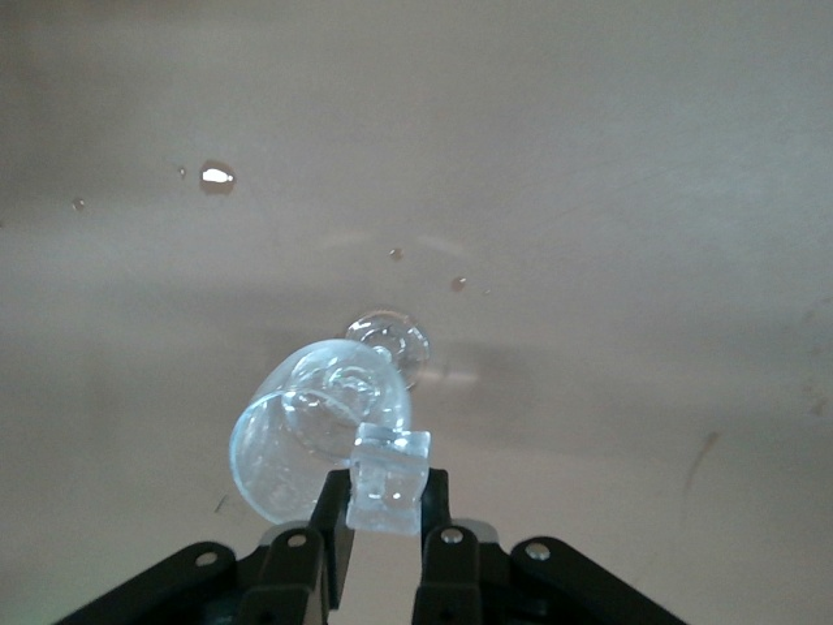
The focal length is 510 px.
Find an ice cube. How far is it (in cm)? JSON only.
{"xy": [389, 479], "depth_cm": 14.4}
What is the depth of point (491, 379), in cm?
39.7
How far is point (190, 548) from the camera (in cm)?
11.0
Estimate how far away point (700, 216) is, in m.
0.362
